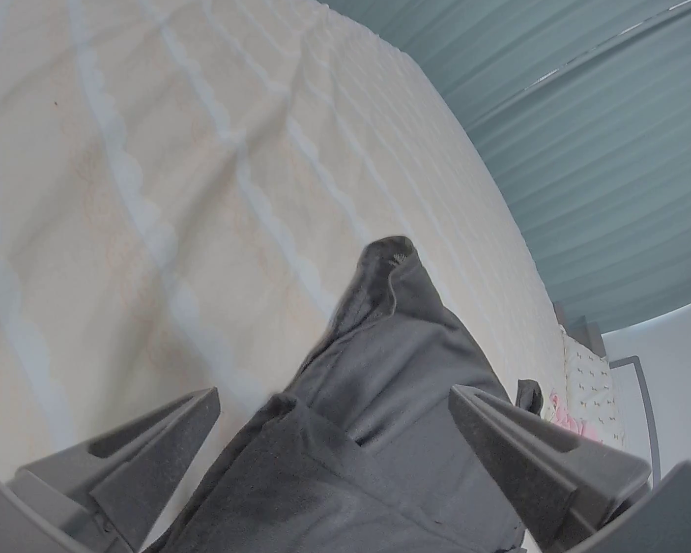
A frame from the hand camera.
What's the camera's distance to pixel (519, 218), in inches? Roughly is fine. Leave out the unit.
54
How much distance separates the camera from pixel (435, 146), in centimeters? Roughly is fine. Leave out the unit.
50
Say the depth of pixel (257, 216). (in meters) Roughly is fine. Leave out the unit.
0.16
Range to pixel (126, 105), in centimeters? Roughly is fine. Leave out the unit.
10
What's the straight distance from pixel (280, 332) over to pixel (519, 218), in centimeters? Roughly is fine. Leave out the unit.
168
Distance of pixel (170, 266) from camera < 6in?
yes
